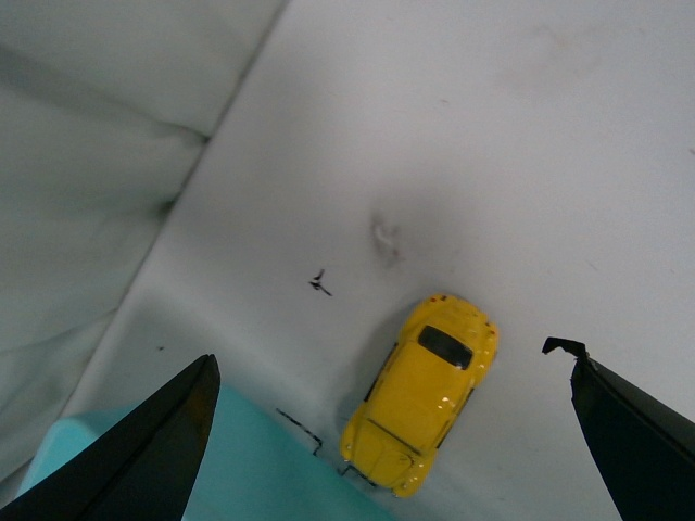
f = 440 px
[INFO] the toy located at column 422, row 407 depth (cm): 19.3
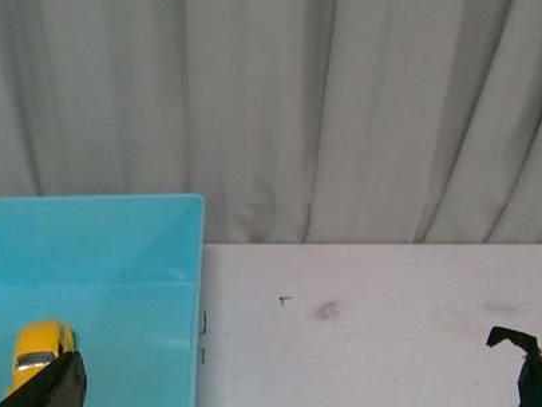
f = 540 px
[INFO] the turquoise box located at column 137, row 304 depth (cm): 50.9
